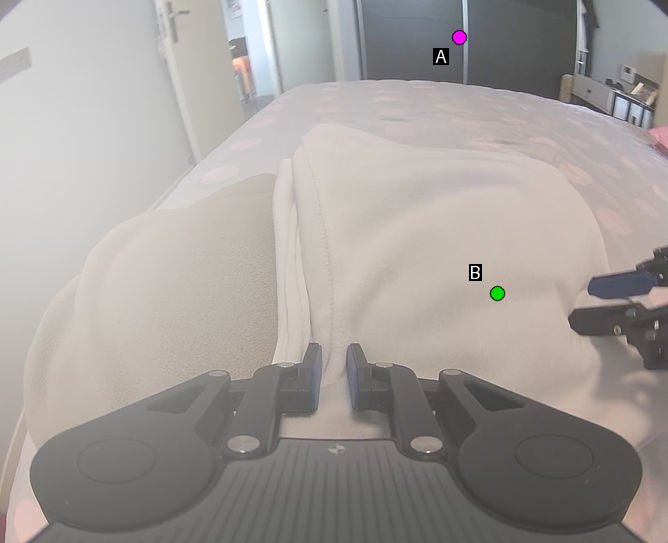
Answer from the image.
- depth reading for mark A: 149.5 cm
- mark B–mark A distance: 224.2 cm
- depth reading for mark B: 15.0 cm
